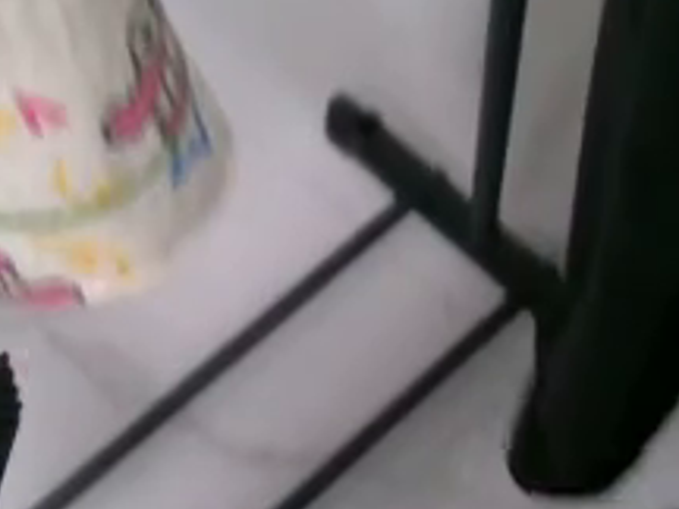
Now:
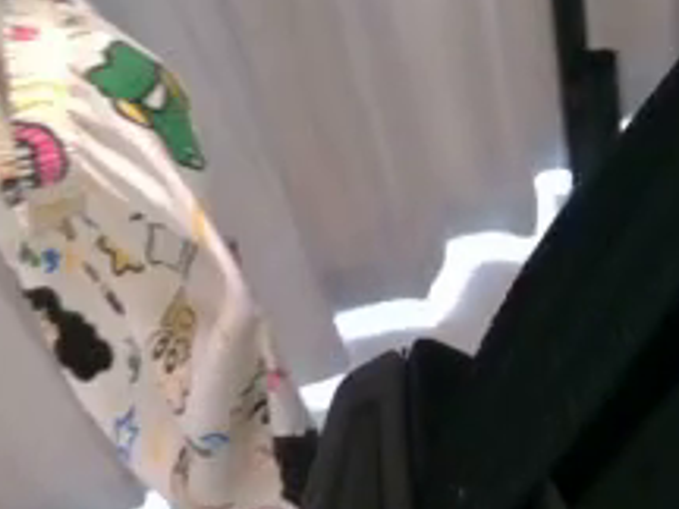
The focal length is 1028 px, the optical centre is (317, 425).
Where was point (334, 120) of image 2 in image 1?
out of view
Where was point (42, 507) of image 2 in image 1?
out of view
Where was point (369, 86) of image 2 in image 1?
out of view
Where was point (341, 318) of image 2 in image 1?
out of view
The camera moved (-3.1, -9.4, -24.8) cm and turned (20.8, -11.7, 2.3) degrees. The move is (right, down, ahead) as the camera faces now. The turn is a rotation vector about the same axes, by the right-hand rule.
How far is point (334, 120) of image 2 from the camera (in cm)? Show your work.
In image 1: out of view, so can't triangulate
Estimated depth ≈ 141.0 cm
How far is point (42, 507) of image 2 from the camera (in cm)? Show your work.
In image 1: out of view, so can't triangulate
Estimated depth ≈ 145.0 cm
